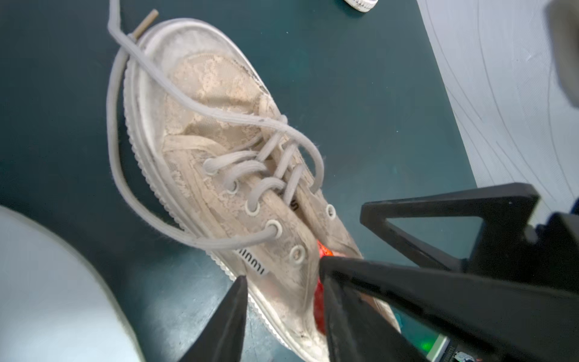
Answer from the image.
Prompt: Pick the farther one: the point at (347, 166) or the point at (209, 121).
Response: The point at (347, 166)

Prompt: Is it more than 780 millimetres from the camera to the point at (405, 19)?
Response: No

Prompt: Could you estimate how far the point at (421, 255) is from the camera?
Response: 124 millimetres

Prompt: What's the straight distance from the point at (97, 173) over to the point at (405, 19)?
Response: 435 millimetres

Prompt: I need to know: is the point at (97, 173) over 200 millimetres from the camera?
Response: No

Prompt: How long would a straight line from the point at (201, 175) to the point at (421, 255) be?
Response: 137 millimetres

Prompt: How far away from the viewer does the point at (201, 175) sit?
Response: 109 millimetres

